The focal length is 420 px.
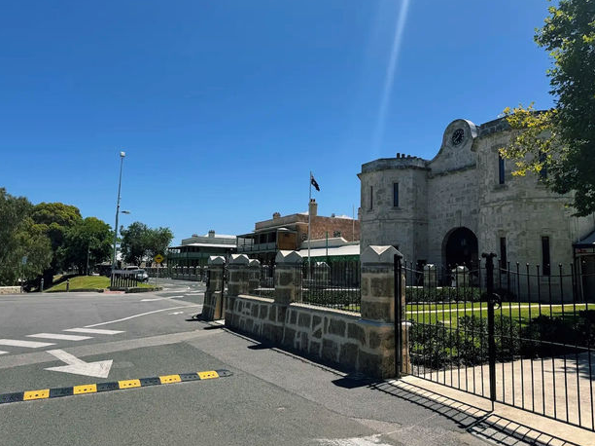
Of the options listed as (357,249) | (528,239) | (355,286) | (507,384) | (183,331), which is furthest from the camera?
(357,249)

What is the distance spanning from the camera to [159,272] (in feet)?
217

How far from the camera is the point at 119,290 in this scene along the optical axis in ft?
101

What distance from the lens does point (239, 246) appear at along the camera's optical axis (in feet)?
191

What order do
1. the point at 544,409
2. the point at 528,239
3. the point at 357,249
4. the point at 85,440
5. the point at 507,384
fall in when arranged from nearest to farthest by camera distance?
1. the point at 85,440
2. the point at 544,409
3. the point at 507,384
4. the point at 528,239
5. the point at 357,249

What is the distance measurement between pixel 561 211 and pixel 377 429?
2149cm

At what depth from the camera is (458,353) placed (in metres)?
7.07

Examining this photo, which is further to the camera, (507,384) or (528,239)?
(528,239)

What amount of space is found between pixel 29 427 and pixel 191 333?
21.7ft

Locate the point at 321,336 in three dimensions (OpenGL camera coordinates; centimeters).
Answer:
(46, -220, -808)

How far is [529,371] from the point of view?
7234 millimetres

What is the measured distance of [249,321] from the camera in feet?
35.9

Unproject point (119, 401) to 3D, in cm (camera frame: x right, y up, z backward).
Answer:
(-230, -230, -535)

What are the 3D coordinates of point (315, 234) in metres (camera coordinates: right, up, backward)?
(2.35, -1.47, -54.44)

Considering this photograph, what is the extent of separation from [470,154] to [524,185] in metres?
6.98

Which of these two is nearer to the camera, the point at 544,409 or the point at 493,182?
the point at 544,409

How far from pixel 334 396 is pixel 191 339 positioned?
211 inches

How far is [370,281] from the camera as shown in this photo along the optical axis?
688cm

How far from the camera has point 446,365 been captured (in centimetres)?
758

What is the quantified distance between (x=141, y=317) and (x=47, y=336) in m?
4.12

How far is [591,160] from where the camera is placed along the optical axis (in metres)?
12.0

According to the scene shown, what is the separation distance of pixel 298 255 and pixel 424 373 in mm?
4042

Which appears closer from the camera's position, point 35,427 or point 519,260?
point 35,427
